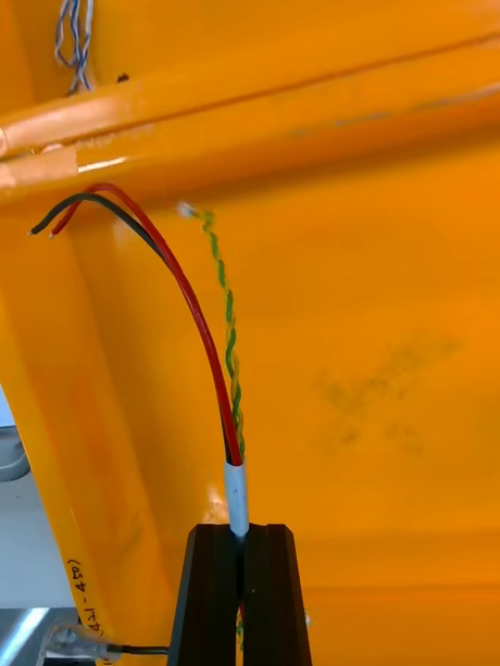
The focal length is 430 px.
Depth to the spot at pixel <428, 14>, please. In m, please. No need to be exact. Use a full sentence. The distance between the lens and the spot at pixel <428, 14> is 0.14 metres.
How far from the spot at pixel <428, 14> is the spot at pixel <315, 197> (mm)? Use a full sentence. The vector from the spot at pixel <315, 197> to the spot at pixel <428, 14> has a length of 91 millimetres.
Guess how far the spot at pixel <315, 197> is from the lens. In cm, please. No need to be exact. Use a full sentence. The distance between the lens and the spot at pixel <315, 197> is 22 centimetres.
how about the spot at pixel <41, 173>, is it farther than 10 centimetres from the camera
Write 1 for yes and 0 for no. 1
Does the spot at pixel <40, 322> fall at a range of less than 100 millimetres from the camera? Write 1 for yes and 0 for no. 0
